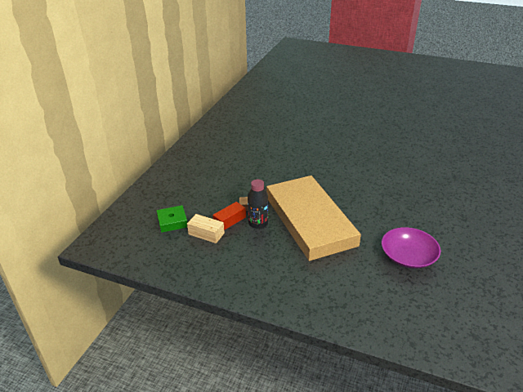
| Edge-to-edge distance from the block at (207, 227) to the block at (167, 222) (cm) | 1.6 cm |
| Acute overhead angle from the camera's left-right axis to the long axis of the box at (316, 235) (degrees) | 68 deg |
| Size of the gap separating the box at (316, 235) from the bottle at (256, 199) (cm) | 3.1 cm |
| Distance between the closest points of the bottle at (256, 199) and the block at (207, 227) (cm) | 6.6 cm |
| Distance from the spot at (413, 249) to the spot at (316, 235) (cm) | 22.6 cm |
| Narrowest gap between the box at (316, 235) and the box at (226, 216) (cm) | 7.7 cm |
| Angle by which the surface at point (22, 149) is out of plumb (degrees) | 0 deg |
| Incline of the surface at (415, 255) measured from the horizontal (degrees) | 0 deg |
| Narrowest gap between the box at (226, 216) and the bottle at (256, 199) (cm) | 1.2 cm |
